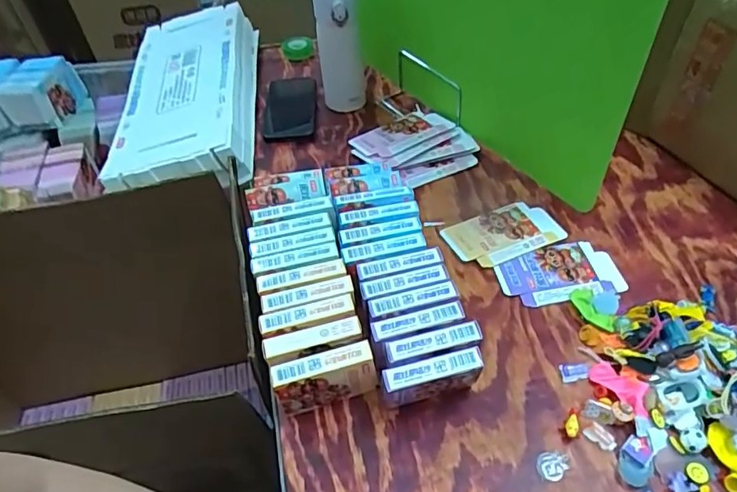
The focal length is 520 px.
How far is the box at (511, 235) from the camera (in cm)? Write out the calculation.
Opposite edges: (454, 252), (551, 217)
Physical span ≈ 13.5 cm
Span in pixels = √((551 − 454)² + (252 − 217)²) = 103 px
Depth = focal length × physical span ÷ span in pixels = 520 × 13.5 ÷ 103 = 68.2 cm
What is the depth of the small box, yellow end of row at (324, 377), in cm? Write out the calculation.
Opposite edges: (274, 393), (374, 364)
Physical span ≈ 9.9 cm
Span in pixels = √((374 − 274)² + (393 − 364)²) = 104 px
Depth = focal length × physical span ÷ span in pixels = 520 × 9.9 ÷ 104 = 49.5 cm
